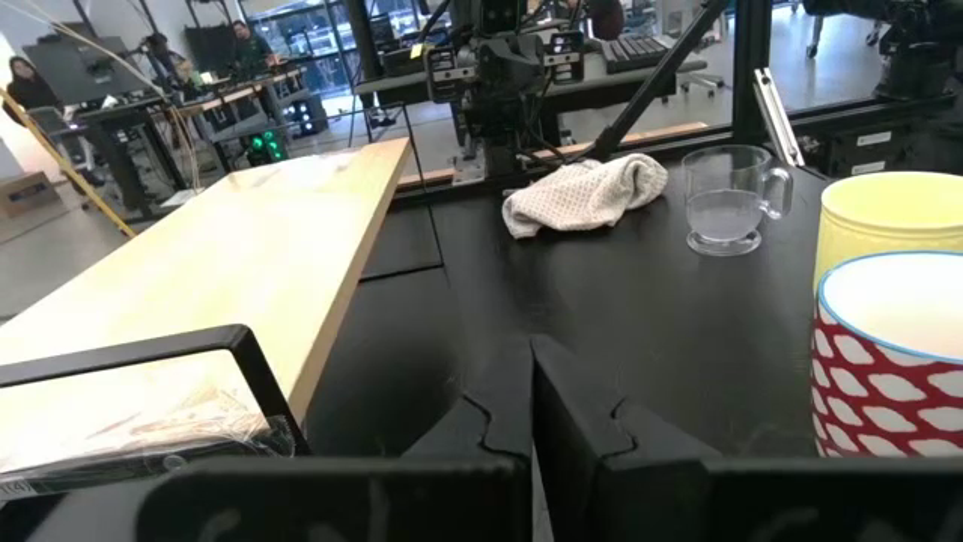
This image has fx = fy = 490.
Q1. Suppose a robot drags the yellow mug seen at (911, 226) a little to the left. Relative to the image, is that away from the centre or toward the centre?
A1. Toward the centre

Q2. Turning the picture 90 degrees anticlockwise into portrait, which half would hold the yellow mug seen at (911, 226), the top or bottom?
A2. Top

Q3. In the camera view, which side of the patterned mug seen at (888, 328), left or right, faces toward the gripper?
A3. Left

